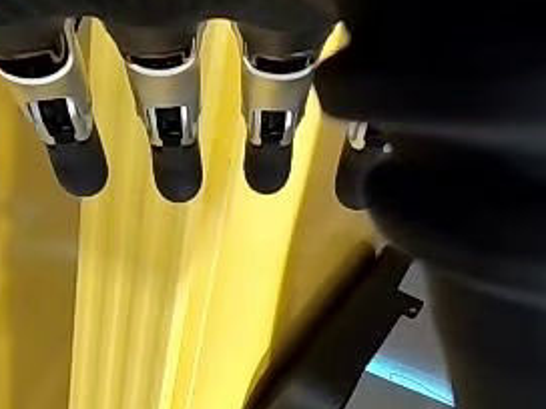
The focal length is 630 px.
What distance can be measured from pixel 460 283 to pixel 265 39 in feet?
0.251

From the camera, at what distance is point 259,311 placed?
0.902ft

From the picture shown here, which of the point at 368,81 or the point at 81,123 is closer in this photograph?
the point at 368,81

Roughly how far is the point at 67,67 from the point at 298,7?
4.6cm

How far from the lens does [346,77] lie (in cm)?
6.6

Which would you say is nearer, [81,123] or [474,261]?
[474,261]

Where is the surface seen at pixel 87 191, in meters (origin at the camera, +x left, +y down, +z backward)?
(0.047, -0.003, -0.159)

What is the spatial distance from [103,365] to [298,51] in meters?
0.130

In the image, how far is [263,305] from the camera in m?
0.278

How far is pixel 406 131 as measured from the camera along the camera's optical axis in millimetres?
64

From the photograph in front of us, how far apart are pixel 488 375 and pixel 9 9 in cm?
7.8

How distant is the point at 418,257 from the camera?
6.7 centimetres

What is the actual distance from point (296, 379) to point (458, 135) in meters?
0.281

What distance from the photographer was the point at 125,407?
20.8 centimetres

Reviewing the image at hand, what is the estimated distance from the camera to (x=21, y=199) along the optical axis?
1.977 feet

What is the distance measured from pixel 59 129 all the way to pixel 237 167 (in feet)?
0.262

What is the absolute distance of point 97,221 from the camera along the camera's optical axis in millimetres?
194

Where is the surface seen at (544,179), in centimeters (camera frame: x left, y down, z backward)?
(-2.2, -0.2, -5.6)

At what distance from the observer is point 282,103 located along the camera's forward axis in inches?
5.75

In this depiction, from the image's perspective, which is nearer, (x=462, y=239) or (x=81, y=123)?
(x=462, y=239)

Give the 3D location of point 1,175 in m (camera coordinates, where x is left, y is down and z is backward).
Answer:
(0.250, -0.027, -0.572)
